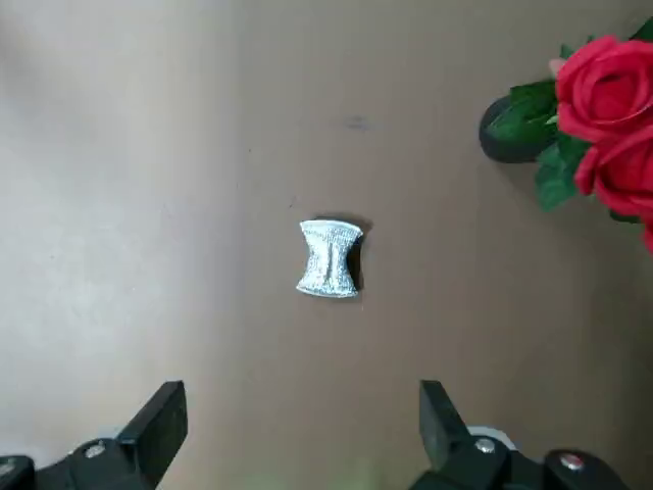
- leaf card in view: No.
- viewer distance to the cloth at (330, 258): 0.586 m.
